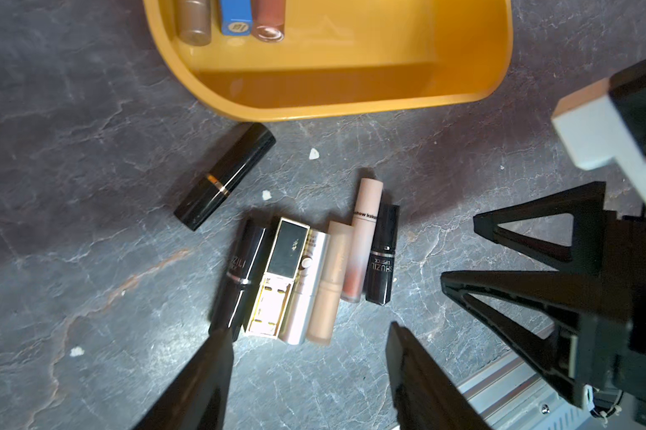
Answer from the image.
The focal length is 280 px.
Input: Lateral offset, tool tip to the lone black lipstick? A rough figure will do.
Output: left by 2 inches
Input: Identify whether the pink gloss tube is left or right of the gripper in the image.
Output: right
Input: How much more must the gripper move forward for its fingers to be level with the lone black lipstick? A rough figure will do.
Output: ~4 inches
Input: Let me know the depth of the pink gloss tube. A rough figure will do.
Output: ~9 inches
